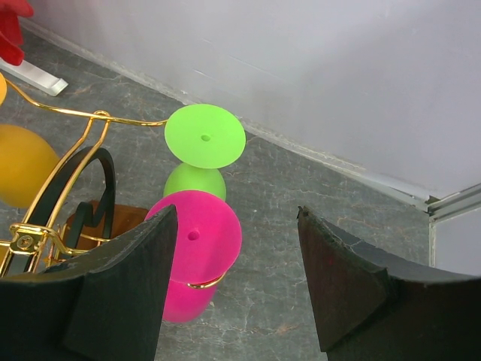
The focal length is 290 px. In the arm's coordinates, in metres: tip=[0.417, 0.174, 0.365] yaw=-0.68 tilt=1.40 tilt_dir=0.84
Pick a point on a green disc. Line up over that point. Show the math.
Green disc: pixel (204, 135)
Where the gripper would land: (209, 256)
Gap right in the image ≈ -0.009 m
Gap up in the image ≈ 0.115 m
Image right, in the arm's axes = (cos(yaw), sin(yaw)) = (cos(-0.68), sin(-0.68)) = (0.778, -0.629)
Image up, in the arm's axes = (-sin(yaw), cos(yaw)) = (0.629, 0.778)
Move = gap right × image right + gap up × image up = -0.009 × (0.778, -0.629) + 0.115 × (0.629, 0.778) = (0.065, 0.095) m
New position = tip + move = (0.417, 0.174) + (0.065, 0.095) = (0.482, 0.269) m
Distance to move = √(0.065² + 0.095²) = 0.115 m
Lined up before the move (within 0.02 m)? 0.115 ≥ 0.02, so no
